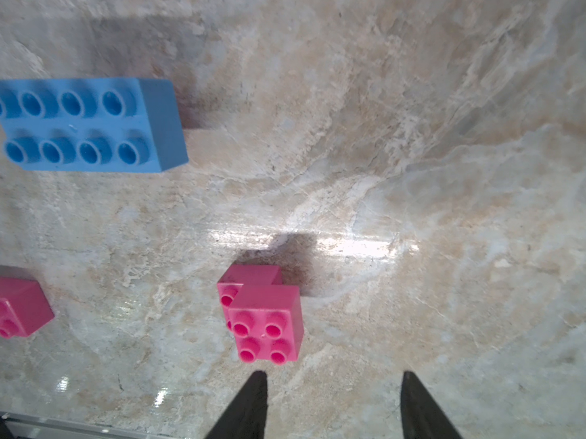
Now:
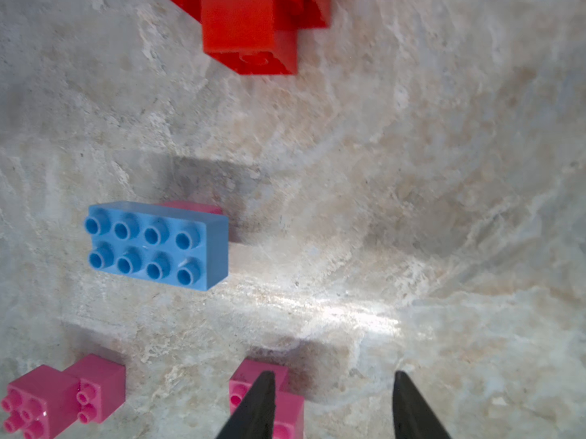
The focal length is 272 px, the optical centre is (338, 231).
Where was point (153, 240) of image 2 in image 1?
[76, 110]
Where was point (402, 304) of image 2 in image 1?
[395, 172]
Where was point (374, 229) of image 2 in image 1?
[355, 81]
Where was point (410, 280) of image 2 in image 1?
[402, 141]
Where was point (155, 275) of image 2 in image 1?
[92, 158]
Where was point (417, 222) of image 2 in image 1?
[405, 62]
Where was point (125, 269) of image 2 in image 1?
[54, 157]
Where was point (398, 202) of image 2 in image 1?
[381, 37]
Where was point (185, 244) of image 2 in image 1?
[116, 108]
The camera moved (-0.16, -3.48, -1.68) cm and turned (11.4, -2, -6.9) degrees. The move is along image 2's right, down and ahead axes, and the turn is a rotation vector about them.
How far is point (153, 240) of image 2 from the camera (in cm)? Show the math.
Same point in image 1: (76, 110)
Lens distortion: small, but non-square pixels can throw off triangulation
Estimated depth ≈ 12.7 cm
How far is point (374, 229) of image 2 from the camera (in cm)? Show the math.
Same point in image 1: (355, 81)
Lens distortion: small, but non-square pixels can throw off triangulation
Estimated depth ≈ 14.8 cm
